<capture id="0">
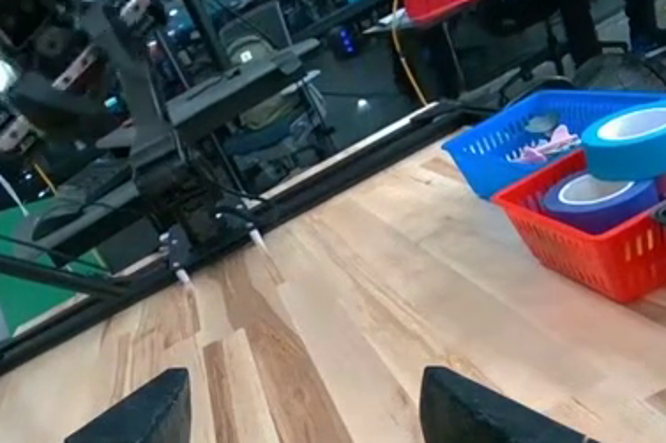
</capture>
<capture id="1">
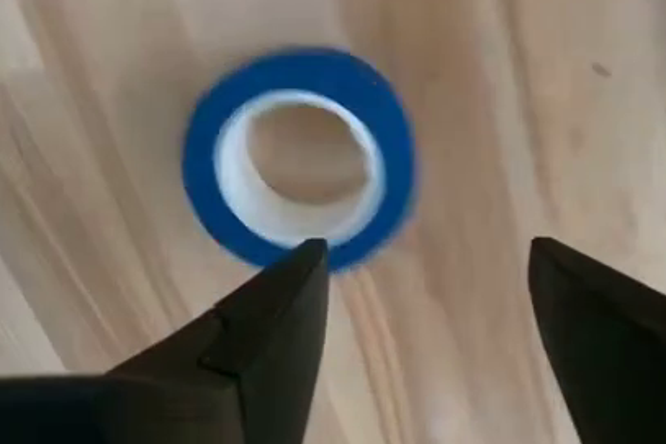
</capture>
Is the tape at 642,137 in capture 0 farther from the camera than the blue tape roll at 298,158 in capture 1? Yes
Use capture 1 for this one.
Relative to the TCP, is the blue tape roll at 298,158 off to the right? No
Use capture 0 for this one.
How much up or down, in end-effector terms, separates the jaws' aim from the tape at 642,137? 2.4 centimetres up
